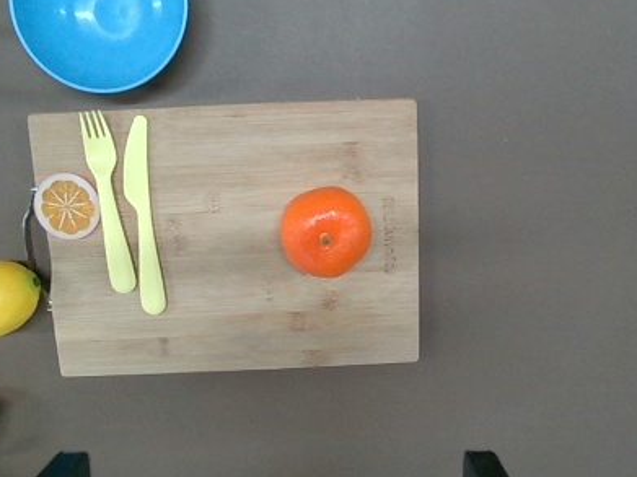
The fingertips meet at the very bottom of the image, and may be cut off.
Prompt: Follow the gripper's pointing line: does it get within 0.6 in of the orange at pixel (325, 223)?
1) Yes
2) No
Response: 2

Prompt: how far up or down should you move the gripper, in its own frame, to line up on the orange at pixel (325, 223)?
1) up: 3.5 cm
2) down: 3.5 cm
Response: 1

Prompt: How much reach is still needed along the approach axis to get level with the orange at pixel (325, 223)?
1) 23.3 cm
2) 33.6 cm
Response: 2

